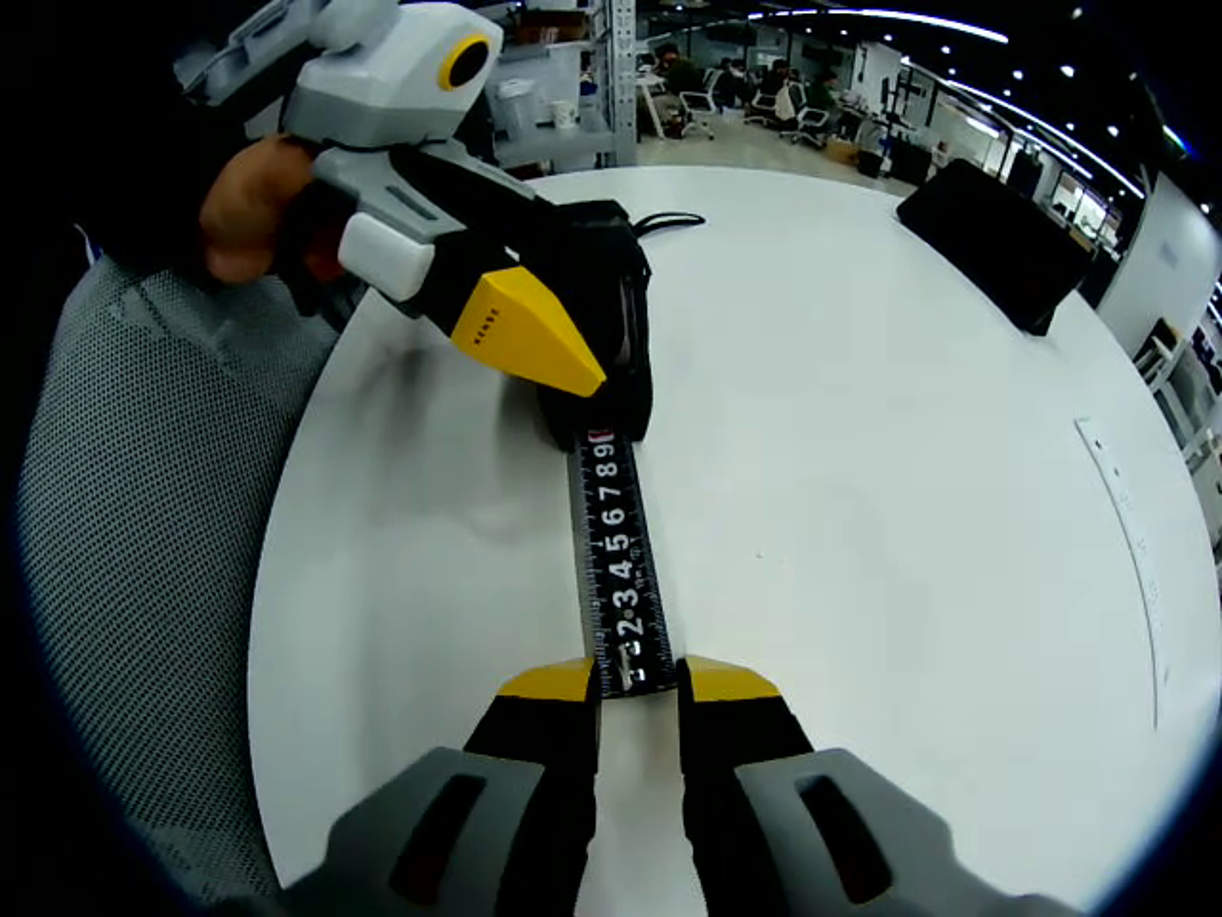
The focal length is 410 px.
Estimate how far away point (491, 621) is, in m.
0.13
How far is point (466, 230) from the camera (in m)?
0.11
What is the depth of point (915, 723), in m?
0.10
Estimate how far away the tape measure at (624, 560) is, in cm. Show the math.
Actual span ~ 2.3 cm
Opposite edges: (580, 569), (651, 556)
Span in pixels = sqrt((651 - 580)**2 + (569 - 556)**2) = 72 px
Depth = focal length * actual span / span in pixels = 410 * 2.3 / 72 = 13.1 cm
